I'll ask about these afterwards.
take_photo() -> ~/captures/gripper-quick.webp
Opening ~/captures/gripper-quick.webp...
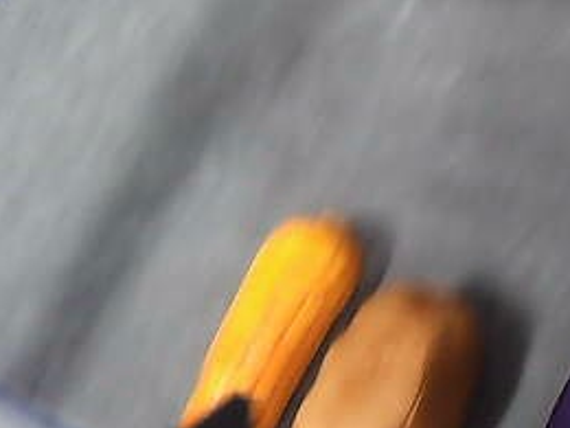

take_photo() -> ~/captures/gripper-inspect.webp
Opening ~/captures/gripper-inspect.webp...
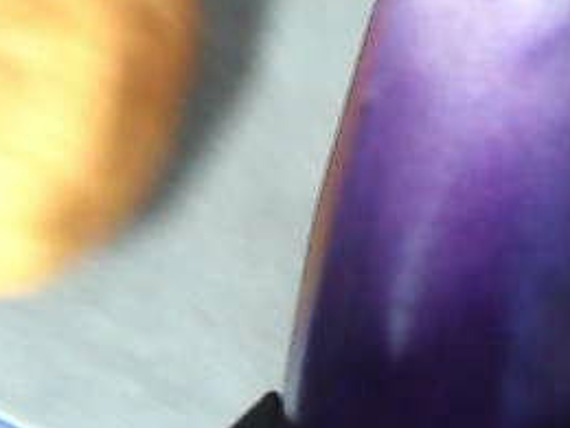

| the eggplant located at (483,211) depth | 9.1 cm |
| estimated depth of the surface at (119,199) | 22.8 cm |
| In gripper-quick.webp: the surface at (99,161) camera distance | 67.4 cm |
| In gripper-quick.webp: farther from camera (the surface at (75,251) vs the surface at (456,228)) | the surface at (75,251) |
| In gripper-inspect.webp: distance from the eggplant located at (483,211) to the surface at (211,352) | 17.0 cm |
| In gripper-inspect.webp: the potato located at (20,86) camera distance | 21.1 cm |
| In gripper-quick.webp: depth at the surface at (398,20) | 53.3 cm |
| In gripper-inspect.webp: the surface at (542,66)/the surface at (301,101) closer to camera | the surface at (542,66) |
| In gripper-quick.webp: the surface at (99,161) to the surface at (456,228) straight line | 30.6 cm |
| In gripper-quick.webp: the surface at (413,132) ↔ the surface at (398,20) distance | 7.9 cm |
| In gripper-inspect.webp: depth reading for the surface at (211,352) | 25.3 cm |
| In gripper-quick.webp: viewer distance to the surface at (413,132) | 48.9 cm |
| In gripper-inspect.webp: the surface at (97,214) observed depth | 22.4 cm |
